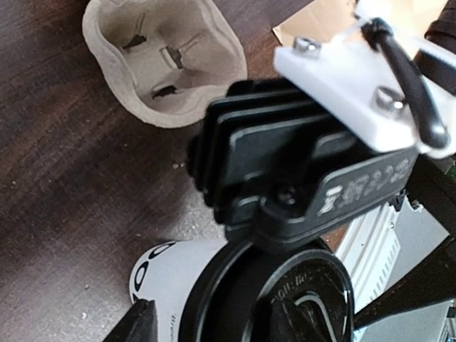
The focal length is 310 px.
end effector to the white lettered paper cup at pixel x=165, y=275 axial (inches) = 1.6
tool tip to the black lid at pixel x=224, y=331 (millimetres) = 7
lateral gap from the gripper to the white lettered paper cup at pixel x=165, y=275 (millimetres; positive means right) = -24
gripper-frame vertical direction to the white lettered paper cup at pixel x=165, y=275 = down
